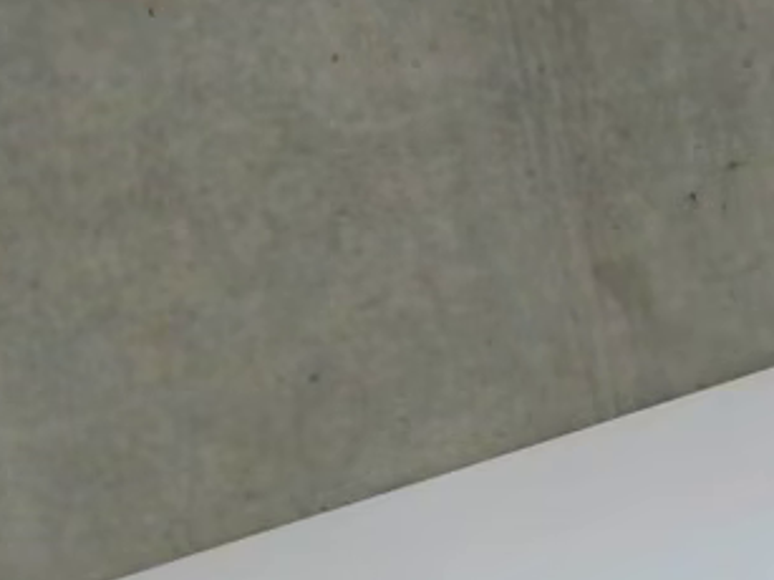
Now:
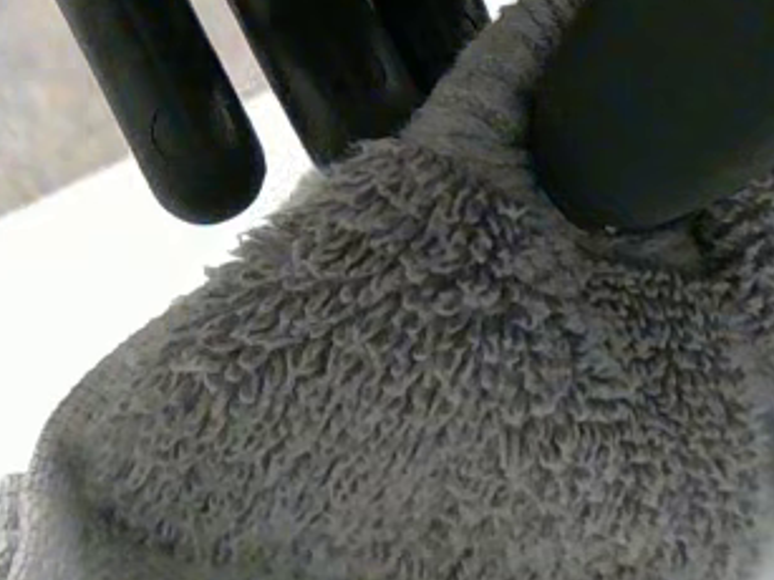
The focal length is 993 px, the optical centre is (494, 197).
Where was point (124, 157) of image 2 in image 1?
[276, 525]
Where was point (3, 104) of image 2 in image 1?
[175, 460]
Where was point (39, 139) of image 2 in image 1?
[200, 497]
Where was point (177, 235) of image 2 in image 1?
out of view
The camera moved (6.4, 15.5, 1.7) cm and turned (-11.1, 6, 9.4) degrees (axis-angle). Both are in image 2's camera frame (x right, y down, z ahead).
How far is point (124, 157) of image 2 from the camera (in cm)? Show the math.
Match in image 1: (276, 525)
Lens distortion: small
Corrected for the turn = (276, 525) rotated by (11.1, -6, -9.4) degrees = (218, 367)
Parallax in y = 367 - 157 = 210 px
Pixels from centre = 367 - 197 = 170 px
Depth = (focal length * move down - pixels from centre * move ahead) / parallax = (993 * 15.5 - 170 * 1.7) / 210 = (15391.5 - 289) / 210 = 15102.5 / 210 = 71.9 cm
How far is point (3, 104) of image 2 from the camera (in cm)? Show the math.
Match in image 1: (175, 460)
Lens distortion: small
Corrected for the turn = (175, 460) rotated by (11.1, -6, -9.4) degrees = (103, 325)
Parallax in y = 325 - 104 = 221 px
Pixels from centre = 325 - 197 = 128 px
Depth = (focal length * move down - pixels from centre * move ahead) / parallax = (993 * 15.5 - 128 * 1.7) / 221 = (15391.5 - 217.6) / 221 = 15173.9 / 221 = 68.7 cm
